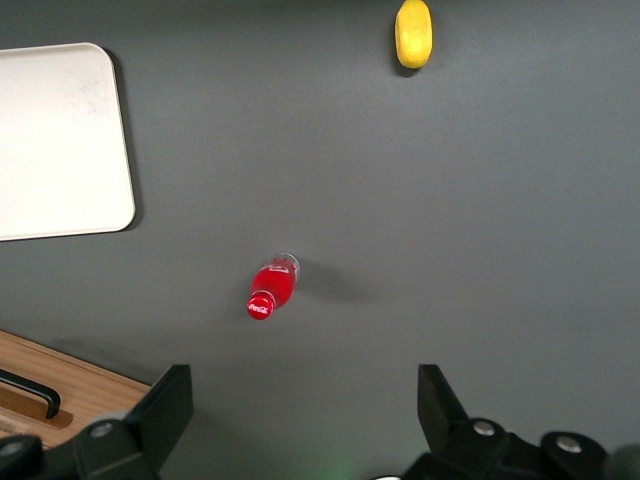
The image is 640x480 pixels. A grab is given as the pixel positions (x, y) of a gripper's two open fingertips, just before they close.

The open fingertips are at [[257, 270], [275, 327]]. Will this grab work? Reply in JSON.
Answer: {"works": true}

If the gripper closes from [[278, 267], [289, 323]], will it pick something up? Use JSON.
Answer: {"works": false, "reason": "slips"}

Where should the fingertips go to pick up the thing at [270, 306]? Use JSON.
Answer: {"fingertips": [[249, 277], [285, 318]]}

